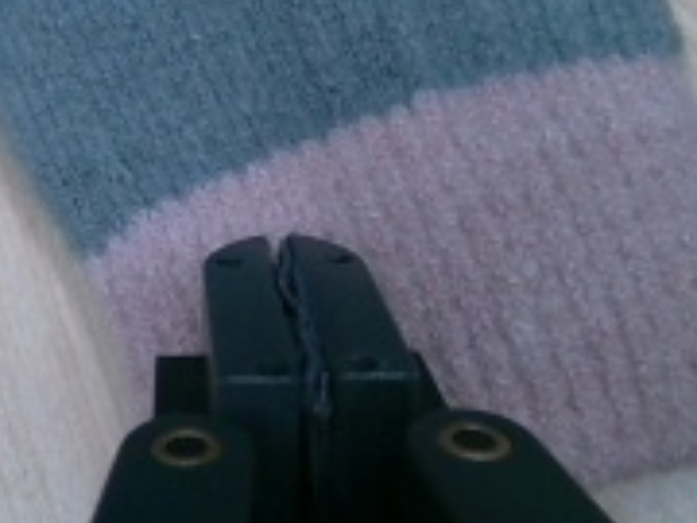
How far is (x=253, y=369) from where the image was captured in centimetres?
7.7

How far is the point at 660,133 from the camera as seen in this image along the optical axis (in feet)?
0.429

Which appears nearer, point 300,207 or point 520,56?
point 300,207

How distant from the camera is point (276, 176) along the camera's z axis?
0.353 ft

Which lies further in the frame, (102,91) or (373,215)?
(102,91)

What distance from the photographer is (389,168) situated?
0.347 ft

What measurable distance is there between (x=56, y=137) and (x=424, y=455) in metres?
0.081

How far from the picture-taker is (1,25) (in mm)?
127

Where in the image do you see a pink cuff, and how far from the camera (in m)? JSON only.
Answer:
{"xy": [551, 257], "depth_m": 0.101}

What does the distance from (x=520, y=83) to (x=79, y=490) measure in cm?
8.7

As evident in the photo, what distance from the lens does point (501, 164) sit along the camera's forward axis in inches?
4.12

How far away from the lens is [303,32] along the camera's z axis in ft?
0.424

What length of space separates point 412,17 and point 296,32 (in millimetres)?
18

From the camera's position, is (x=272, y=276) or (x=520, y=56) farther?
(x=520, y=56)

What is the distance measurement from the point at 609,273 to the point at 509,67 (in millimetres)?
43

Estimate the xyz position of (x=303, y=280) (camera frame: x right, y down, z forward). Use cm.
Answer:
(-0.5, 0.2, 9.1)

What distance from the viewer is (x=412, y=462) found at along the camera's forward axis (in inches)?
2.80

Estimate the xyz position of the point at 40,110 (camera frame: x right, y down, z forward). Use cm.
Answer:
(-4.8, -2.3, 12.4)
